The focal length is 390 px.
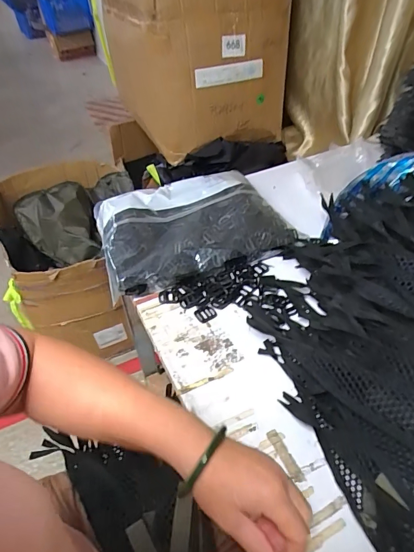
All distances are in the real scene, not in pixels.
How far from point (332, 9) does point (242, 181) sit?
0.68 metres

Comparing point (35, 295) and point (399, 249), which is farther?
point (35, 295)

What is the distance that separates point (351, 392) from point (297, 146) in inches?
40.48

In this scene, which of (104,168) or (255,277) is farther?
(104,168)

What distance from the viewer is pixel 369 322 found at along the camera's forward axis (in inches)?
19.53

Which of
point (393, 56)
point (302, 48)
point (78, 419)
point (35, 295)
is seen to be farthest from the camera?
point (302, 48)

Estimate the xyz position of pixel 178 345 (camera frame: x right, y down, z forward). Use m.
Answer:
(-0.044, 0.107, 0.601)

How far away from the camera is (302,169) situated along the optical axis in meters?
0.92

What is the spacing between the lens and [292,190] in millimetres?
905

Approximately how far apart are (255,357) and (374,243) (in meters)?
0.24

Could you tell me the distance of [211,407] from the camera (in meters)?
0.53

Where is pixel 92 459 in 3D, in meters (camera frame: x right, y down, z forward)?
(-0.158, 0.253, 0.536)

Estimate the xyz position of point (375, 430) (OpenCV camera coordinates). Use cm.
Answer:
(18.5, 16.9, 42.5)

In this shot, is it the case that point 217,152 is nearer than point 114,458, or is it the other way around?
point 114,458

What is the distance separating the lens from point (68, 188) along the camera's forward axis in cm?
126.5

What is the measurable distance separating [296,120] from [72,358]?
3.874ft

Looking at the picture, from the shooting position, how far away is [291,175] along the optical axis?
3.031 feet

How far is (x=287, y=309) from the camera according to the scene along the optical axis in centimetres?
64.3

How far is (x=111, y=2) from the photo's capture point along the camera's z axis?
1.12 meters

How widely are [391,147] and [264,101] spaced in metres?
0.43

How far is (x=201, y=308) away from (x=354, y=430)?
29.7cm

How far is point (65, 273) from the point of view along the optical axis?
3.472ft

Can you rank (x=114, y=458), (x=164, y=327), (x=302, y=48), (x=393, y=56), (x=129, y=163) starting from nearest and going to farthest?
(x=114, y=458), (x=164, y=327), (x=393, y=56), (x=302, y=48), (x=129, y=163)
